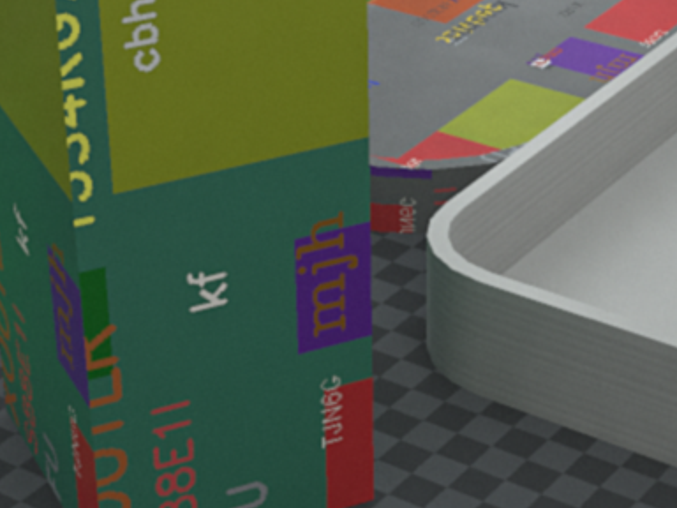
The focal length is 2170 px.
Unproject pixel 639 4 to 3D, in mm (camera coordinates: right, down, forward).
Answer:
(104, -86, 742)

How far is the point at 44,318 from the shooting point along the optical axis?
1.568 ft

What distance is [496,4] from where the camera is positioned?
744 millimetres

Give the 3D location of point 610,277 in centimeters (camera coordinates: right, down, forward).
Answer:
(7.3, 0.6, 58.3)

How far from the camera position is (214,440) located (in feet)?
1.561

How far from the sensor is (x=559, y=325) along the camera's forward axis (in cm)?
51.6

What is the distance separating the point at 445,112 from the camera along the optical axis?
67.2 cm

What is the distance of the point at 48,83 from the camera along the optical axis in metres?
0.430

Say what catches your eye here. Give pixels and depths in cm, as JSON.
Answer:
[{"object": "box", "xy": [168, 74], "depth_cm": 42.9}]

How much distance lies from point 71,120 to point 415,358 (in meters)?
0.159

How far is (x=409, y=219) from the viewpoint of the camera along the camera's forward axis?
61.0 cm

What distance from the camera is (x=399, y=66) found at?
702 mm
